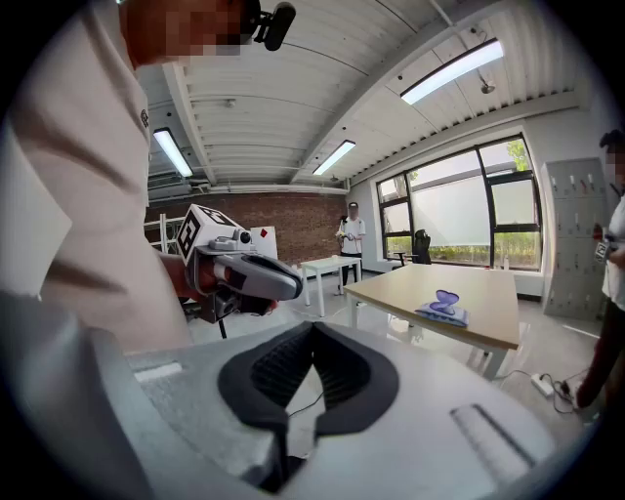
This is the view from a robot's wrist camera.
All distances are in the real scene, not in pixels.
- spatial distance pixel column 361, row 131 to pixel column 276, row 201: 2.81 m.
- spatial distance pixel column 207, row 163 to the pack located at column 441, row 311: 3.86 m.
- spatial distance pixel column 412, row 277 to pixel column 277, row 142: 3.02 m.
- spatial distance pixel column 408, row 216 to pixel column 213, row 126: 4.54 m.
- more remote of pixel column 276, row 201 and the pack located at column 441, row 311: Pixel column 276, row 201.
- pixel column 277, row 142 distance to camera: 2.40 m.
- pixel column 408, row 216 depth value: 3.45 m.
